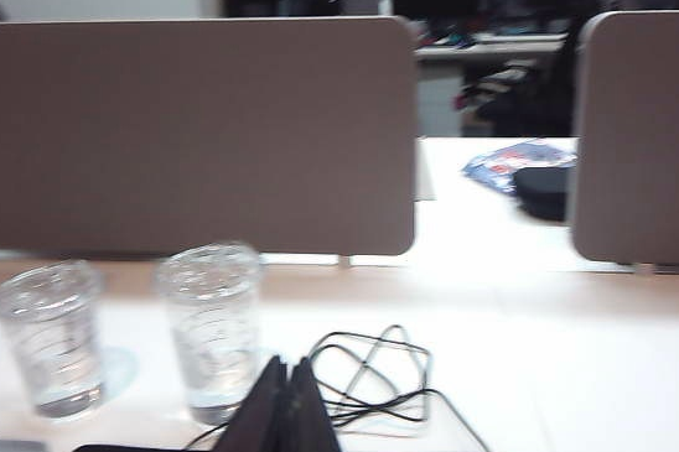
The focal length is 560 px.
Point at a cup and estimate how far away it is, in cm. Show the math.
Position in the image: (42, 306)
Endpoints: (34, 270), (96, 402)
Apparent size = √((96 − 34)² + (402 − 270)²) = 146 px
True size ≈ 13.7 cm
Distance from the camera = focal length × true size / apparent size = 560 × 13.7 / 146 = 52.5 cm
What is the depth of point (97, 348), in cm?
53.0
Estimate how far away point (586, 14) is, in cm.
335.2
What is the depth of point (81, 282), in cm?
51.4
